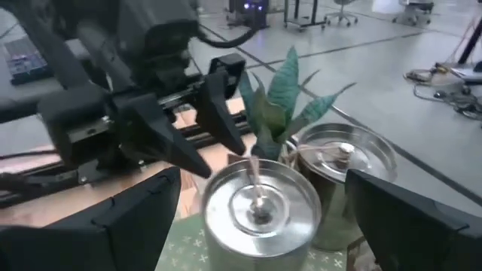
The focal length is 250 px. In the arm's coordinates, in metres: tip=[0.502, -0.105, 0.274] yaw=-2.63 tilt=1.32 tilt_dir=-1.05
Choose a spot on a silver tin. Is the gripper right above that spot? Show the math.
Silver tin: at (251, 245)
Spot straight below the gripper: (262, 245)
Error right in the image ~ -0.005 m
Error up in the image ~ 0.001 m
Image right, in the arm's axes = (cos(yaw), sin(yaw)) = (cos(-2.63), sin(-2.63)) = (-0.872, -0.490)
Image up, in the arm's axes = (-sin(yaw), cos(yaw)) = (0.490, -0.872)
Move = error right * image right + error up * image up = -0.005 * (-0.872, -0.490) + 0.001 * (0.490, -0.872) = (0.005, 0.002) m
Target = tip + move = (0.502, -0.105) + (0.005, 0.002) = (0.507, -0.103) m
Length of the move = sqrt(0.005**2 + 0.002**2) = 0.005 m
Lined up (within 0.02 m)? 0.005 < 0.02, so yes
